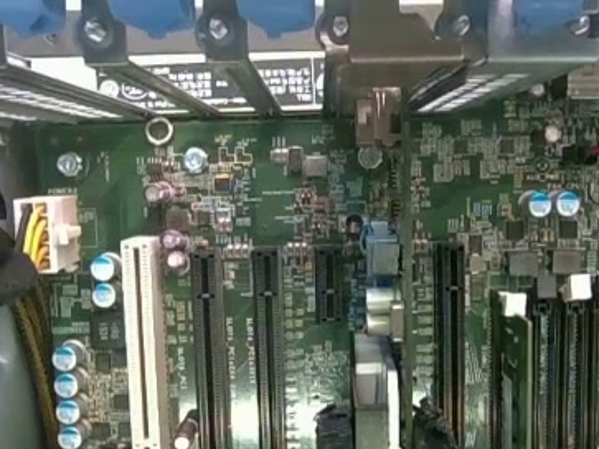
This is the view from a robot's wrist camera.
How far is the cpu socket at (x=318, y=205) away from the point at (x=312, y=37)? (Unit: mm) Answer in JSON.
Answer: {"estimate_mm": null}
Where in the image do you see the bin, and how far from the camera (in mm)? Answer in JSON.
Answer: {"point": null, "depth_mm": null}
Can you see the green motherboard? Answer in JSON.
Answer: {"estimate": true}
